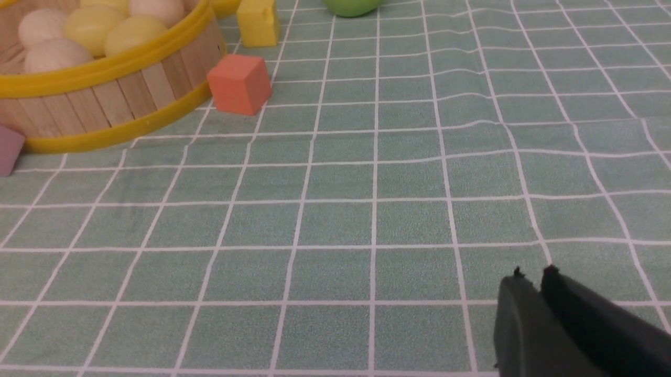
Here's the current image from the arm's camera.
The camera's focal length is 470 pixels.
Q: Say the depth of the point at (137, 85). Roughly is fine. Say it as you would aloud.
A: thirty-seven centimetres
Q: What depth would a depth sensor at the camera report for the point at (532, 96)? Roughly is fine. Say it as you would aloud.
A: thirty-eight centimetres
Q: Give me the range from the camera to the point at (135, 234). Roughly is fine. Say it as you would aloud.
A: thirty-two centimetres
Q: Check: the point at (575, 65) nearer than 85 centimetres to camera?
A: yes
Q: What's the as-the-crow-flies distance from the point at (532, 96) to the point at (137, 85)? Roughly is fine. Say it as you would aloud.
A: thirty-one centimetres
